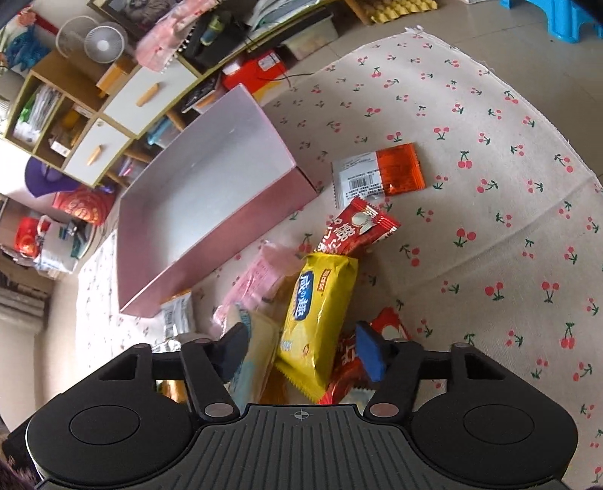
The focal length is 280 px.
| the spot at pixel 396,86 compared to the spot at pixel 120,215, nearer | The spot at pixel 396,86. |
| which nearer the spot at pixel 478,99 vs the spot at pixel 253,28 | The spot at pixel 478,99. |
| the yellow snack pack at 320,313 vs the spot at pixel 95,210 closest | The yellow snack pack at 320,313. |
